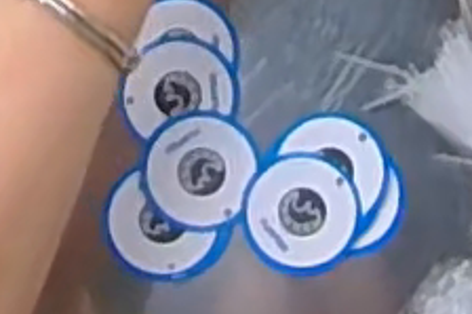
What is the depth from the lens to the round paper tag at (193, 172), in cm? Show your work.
Opposite edges: (199, 114), (199, 230)
Real size parallel to the image plane: about 4.8 cm
Apparent size = 230 - 114 = 116 px
Focal length: about 1190 px
Depth = focal length * real size / apparent size = 1190 * 4.8 / 116 = 49.2 cm
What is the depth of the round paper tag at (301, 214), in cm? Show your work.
Opposite edges: (301, 155), (301, 273)
Real size parallel to the image plane: about 4.9 cm
Apparent size = 273 - 155 = 118 px
Depth = focal length * real size / apparent size = 1190 * 4.9 / 118 = 49.4 cm
